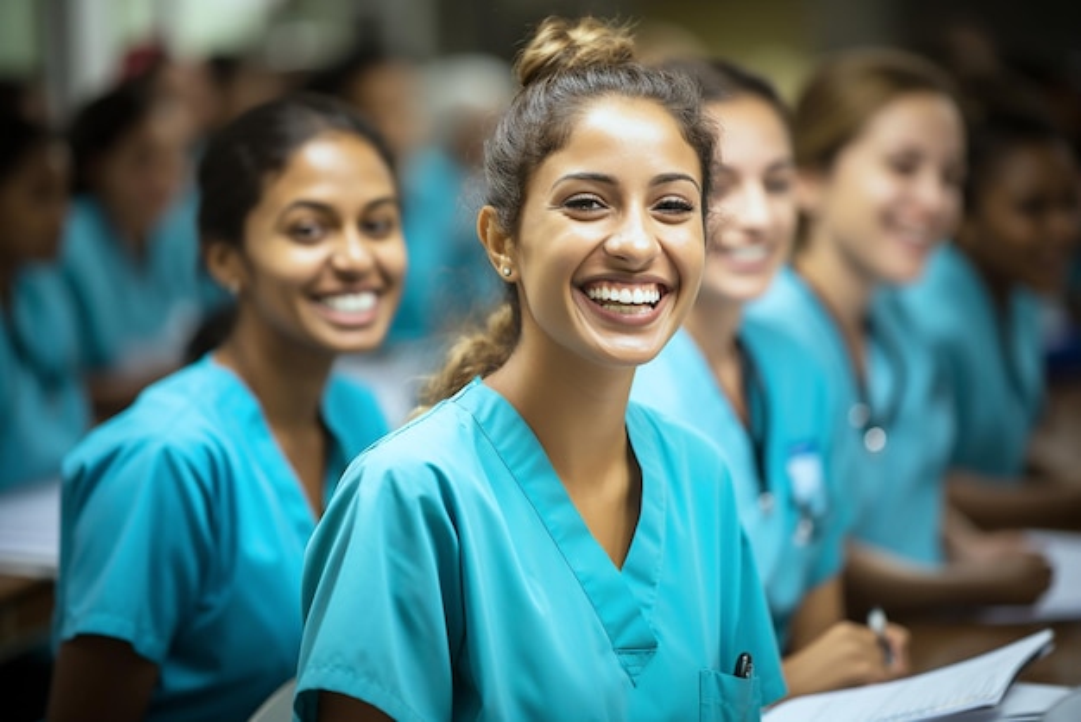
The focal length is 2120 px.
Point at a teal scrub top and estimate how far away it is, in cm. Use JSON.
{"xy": [769, 443], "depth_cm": 193.6}
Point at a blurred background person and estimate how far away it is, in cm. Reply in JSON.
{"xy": [767, 391], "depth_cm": 196.6}
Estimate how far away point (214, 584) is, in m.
1.740
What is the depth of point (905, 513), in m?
2.283
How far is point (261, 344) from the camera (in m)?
1.886
